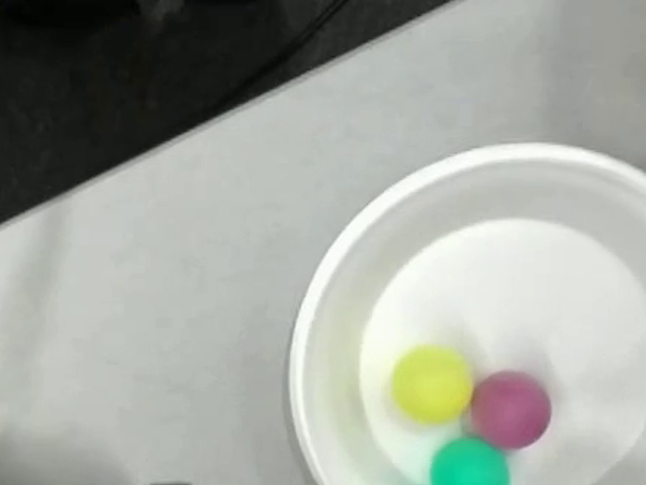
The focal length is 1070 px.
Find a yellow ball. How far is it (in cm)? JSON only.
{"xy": [434, 383], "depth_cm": 51.5}
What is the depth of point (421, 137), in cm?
52.1
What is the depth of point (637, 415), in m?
0.549
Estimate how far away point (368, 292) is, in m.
0.527
